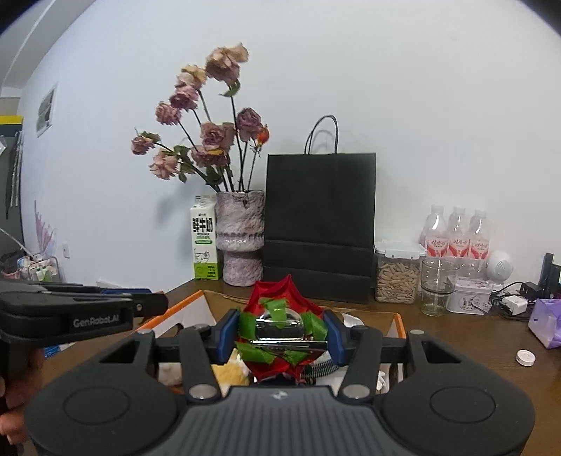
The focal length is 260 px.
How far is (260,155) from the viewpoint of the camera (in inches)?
26.83

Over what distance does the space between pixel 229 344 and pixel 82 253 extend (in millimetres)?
1455

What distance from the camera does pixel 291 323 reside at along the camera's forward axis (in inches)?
5.12

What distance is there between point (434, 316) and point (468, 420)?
0.523 m

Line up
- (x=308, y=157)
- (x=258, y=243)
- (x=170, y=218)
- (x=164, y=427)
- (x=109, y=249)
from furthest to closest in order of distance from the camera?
(x=109, y=249) → (x=170, y=218) → (x=258, y=243) → (x=308, y=157) → (x=164, y=427)

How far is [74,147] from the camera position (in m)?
0.976

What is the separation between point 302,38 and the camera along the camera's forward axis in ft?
1.822

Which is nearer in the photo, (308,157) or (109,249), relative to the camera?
(308,157)

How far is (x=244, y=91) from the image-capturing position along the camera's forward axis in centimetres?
65.2

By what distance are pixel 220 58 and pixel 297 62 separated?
34.1cm

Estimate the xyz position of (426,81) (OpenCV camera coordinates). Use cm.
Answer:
(37.3, -44.0, 48.5)

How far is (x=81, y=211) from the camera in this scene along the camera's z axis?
1039mm

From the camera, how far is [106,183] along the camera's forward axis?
0.925 meters

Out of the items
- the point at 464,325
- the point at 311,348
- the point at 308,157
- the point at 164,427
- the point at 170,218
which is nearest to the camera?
the point at 164,427

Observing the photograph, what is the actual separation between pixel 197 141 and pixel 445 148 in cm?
71.4

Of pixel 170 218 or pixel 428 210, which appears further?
pixel 170 218

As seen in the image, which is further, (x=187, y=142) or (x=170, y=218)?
(x=170, y=218)

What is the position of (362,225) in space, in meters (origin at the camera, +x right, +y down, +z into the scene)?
(0.169, -0.057, 0.524)

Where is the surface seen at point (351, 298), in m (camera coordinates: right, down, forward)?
(0.157, 0.101, 0.562)

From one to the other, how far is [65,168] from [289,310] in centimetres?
160.5

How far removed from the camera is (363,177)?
0.500m

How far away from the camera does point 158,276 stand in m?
0.916

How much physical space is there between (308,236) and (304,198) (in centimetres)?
8.4
